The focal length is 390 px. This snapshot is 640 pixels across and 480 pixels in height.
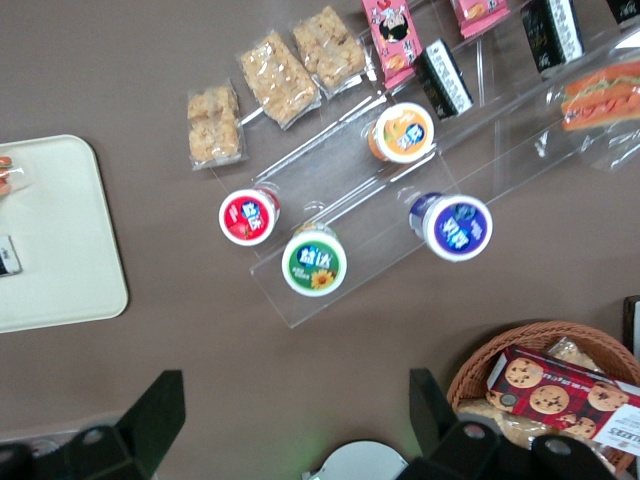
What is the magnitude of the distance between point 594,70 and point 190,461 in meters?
0.744

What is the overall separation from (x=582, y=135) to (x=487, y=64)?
196 mm

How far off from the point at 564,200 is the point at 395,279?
26.6cm

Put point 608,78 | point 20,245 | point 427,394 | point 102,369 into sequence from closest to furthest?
point 427,394 < point 608,78 < point 20,245 < point 102,369

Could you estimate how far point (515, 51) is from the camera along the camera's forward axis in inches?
20.14

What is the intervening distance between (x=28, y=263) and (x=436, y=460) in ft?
2.175

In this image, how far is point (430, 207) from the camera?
334 mm

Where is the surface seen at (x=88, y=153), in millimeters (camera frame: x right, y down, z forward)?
(-329, -122, 532)

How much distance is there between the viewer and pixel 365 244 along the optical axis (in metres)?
0.558

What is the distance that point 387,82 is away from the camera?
1.554ft

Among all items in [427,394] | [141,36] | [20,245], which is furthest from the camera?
[20,245]

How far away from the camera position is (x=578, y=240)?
21.96 inches

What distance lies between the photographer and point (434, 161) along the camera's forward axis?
1.750ft

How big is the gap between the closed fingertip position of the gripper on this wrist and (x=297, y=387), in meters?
0.477

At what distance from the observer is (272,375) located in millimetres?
594

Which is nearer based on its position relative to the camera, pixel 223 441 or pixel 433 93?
pixel 433 93

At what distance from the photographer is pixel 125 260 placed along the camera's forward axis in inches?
22.15

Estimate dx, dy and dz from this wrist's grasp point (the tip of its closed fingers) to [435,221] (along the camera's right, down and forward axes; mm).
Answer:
(102, -69, 165)

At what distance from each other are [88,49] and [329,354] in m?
0.546

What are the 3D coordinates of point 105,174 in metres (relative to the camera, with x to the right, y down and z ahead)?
(-0.310, -0.094, 0.542)

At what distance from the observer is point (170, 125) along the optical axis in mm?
530

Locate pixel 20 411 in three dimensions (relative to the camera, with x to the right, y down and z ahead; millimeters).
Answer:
(-479, 270, 603)

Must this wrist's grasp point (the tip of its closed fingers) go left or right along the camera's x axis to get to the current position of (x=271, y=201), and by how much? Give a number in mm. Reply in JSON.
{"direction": "left", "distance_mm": 44}

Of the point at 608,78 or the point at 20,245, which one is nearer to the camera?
the point at 608,78

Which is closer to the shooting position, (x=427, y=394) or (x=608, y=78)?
(x=427, y=394)

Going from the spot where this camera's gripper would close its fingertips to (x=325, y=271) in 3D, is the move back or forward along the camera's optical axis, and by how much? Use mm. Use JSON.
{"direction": "forward", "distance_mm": 171}

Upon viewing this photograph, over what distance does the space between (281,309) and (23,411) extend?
44.4 cm
